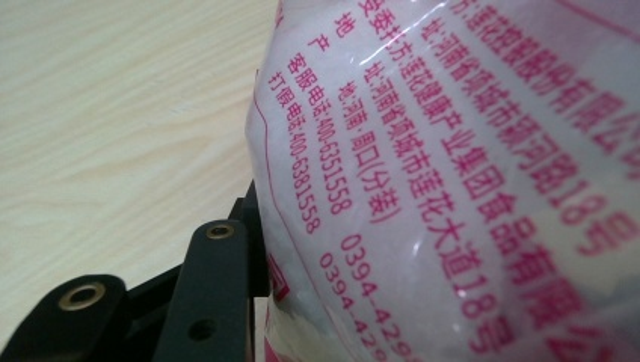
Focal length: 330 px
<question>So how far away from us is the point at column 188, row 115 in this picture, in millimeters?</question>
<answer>172mm or so.</answer>
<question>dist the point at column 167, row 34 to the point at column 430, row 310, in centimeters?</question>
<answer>Somewhere around 22.9cm.</answer>
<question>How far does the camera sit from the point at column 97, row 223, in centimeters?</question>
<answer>14.1cm, roughly.</answer>
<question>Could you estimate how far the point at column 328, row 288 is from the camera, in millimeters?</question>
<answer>It's about 70mm away.</answer>
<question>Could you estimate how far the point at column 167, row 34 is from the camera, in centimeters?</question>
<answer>Around 21.2cm.</answer>
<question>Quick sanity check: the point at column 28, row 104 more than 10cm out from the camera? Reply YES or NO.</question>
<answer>YES</answer>
